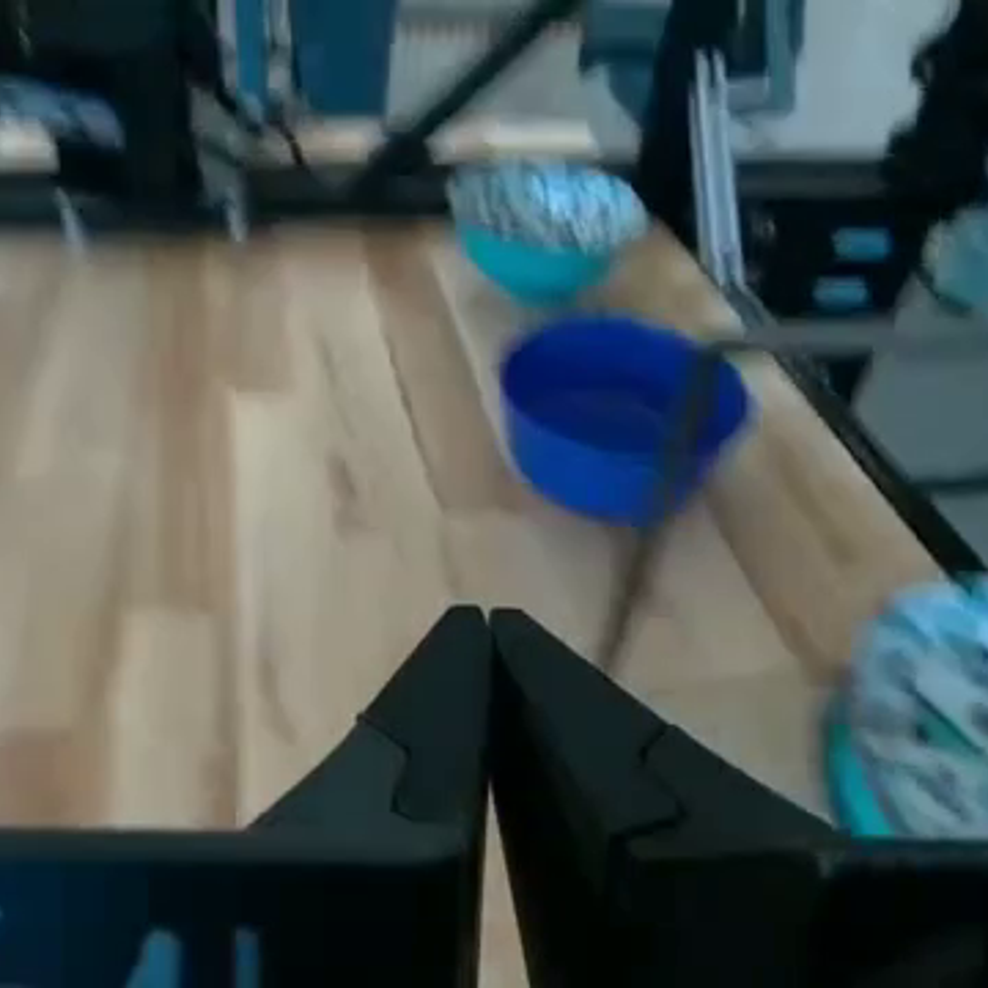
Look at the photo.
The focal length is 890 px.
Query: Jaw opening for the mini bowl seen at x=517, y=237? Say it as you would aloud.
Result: eleven centimetres
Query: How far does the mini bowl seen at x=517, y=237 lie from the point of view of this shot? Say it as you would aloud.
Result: fifty centimetres
